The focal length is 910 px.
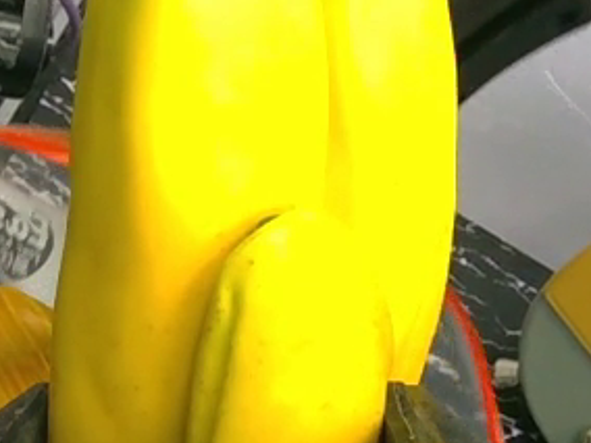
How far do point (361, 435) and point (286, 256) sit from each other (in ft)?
0.095

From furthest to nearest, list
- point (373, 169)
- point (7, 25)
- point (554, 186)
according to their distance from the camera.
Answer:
1. point (554, 186)
2. point (7, 25)
3. point (373, 169)

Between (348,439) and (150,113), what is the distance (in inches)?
1.97

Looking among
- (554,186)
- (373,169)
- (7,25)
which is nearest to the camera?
(373,169)

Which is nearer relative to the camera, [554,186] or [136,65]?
[136,65]

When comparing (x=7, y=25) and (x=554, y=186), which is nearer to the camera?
(x=7, y=25)

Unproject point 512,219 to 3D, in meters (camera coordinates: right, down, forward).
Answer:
(0.214, -0.001, 0.901)

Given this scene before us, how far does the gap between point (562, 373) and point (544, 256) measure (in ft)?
0.939

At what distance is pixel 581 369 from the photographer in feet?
2.109

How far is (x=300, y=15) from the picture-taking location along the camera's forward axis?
119 millimetres

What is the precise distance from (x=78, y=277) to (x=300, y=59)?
4.0 cm

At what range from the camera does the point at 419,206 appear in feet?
0.448

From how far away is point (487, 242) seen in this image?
2.801 ft

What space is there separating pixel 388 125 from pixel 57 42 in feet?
1.907

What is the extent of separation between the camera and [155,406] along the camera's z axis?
0.114m

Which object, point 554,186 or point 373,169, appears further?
point 554,186

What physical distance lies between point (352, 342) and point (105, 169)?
0.039 m

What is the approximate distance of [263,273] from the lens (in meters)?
0.110

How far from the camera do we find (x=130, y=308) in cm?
11.1

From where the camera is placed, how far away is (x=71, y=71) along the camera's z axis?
65.8cm

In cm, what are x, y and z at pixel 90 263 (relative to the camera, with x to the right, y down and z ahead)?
(-2.6, 0.5, 11.3)

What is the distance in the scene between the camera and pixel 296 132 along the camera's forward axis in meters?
0.118

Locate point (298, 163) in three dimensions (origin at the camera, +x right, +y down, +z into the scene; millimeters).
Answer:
(0, -7, 119)
